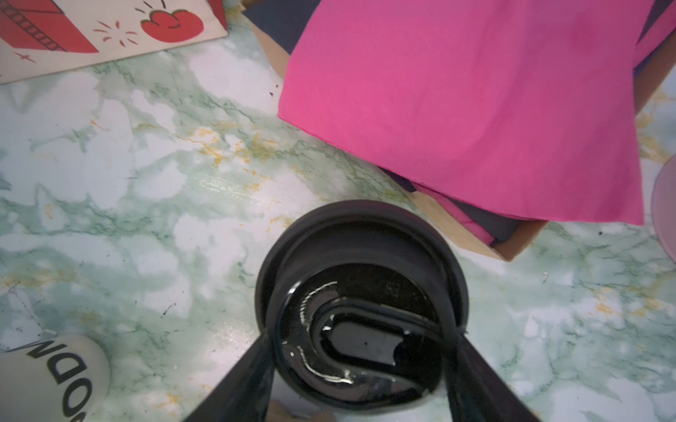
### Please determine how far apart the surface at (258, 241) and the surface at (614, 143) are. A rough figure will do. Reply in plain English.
Close to 9 in.

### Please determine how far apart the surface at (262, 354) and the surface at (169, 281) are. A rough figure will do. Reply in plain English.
Close to 6 in.

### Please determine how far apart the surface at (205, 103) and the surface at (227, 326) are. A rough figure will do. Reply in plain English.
Close to 6 in.

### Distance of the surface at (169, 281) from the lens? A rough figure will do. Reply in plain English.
Around 7 in.

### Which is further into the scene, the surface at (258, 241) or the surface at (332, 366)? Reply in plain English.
the surface at (258, 241)

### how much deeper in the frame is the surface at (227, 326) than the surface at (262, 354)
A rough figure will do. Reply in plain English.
By about 4 in.

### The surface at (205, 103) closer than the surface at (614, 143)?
no

